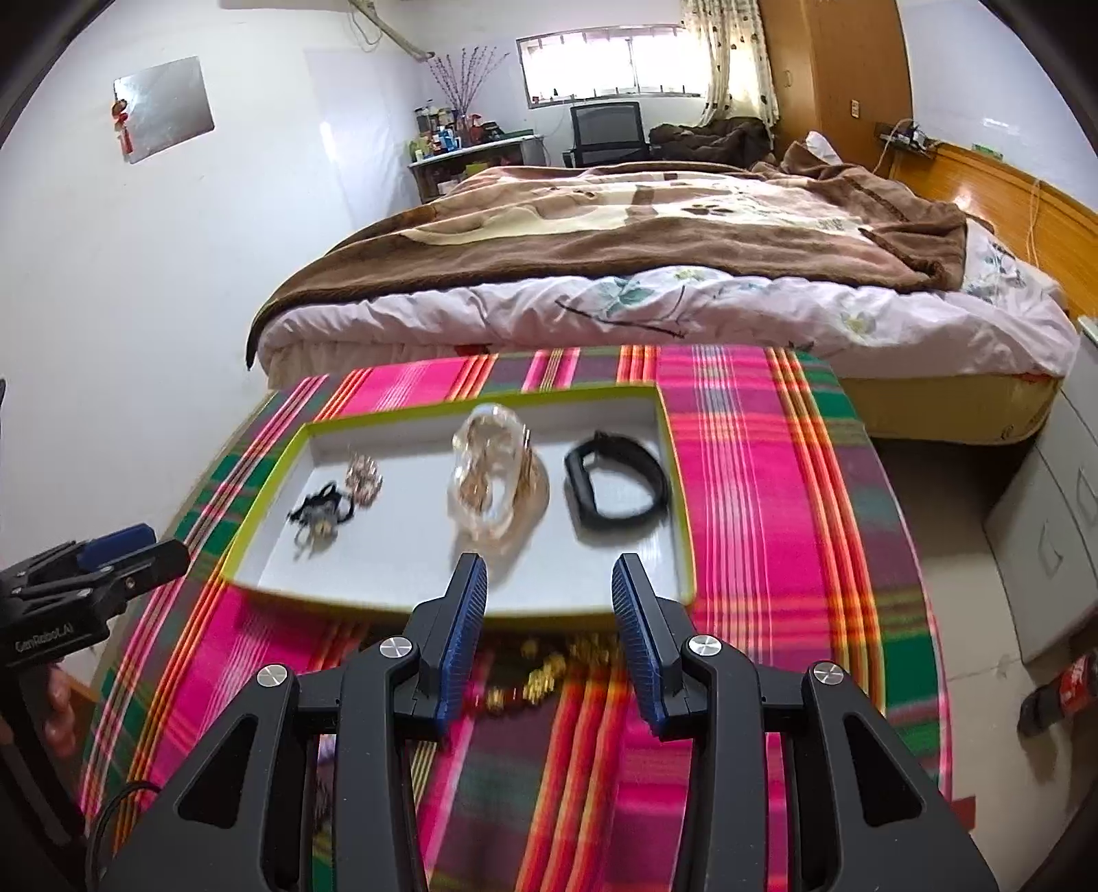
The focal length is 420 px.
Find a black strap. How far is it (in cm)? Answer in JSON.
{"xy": [615, 447], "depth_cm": 25.3}
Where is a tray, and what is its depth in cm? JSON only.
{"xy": [390, 558], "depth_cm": 23.9}
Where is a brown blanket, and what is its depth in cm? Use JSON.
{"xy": [844, 224], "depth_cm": 79.6}
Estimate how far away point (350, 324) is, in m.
0.68
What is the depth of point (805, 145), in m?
1.19
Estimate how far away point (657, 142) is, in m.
1.82
